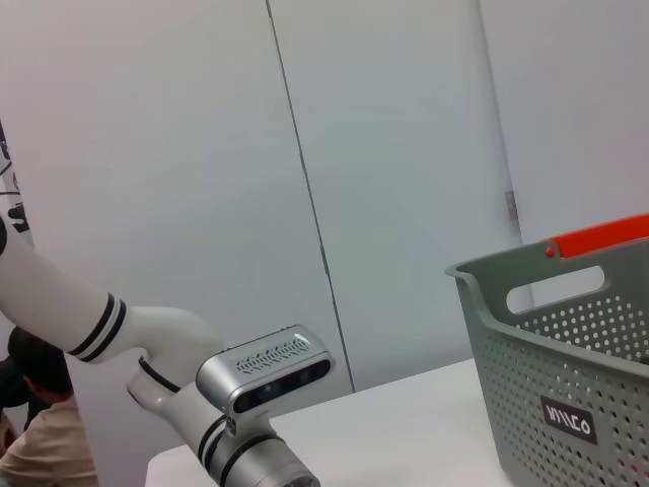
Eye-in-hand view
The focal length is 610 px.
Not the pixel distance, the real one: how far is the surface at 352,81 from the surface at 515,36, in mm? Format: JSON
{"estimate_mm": 231}
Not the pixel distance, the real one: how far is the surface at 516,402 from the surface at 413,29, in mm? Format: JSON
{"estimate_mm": 600}
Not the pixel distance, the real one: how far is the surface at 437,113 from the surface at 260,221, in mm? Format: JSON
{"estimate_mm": 309}
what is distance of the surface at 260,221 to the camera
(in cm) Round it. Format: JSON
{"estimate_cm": 90}
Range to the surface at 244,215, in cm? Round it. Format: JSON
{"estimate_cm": 90}
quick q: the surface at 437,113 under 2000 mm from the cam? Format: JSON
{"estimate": true}
